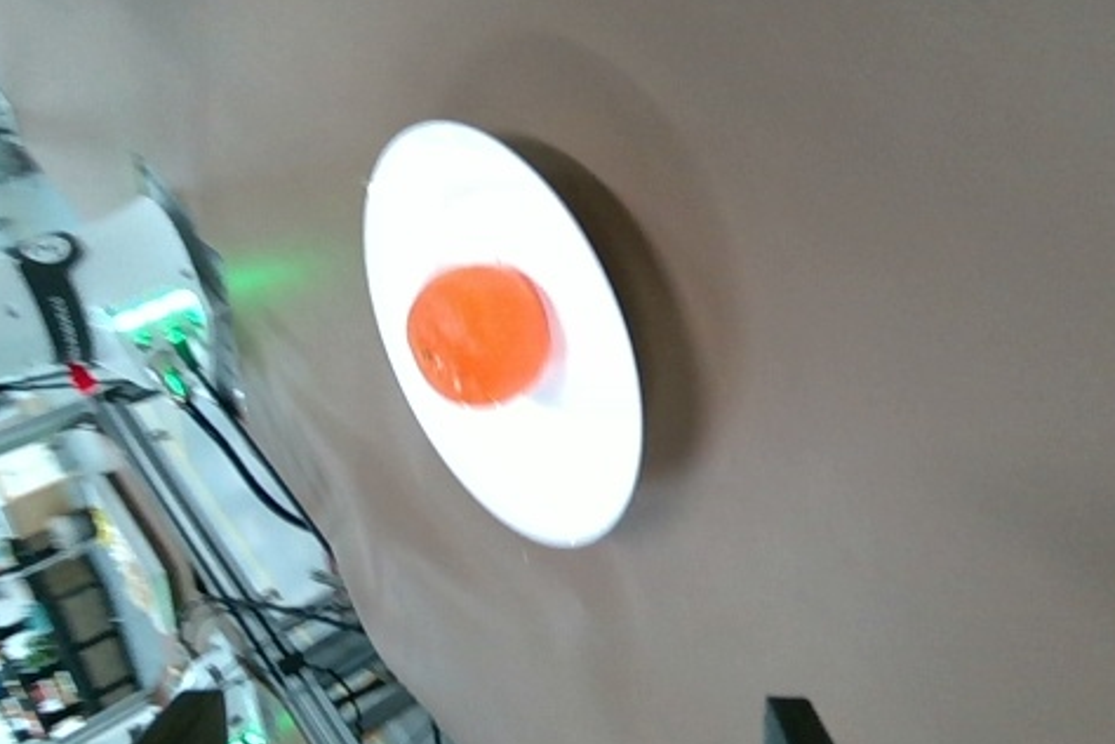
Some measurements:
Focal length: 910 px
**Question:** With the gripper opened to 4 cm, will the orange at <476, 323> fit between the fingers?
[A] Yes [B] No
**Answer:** B

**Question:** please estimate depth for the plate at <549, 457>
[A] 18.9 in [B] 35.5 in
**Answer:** A

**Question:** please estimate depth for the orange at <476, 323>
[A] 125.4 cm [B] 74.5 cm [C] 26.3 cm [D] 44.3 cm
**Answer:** D

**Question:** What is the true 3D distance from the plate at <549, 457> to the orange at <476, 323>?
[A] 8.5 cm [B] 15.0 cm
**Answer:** A

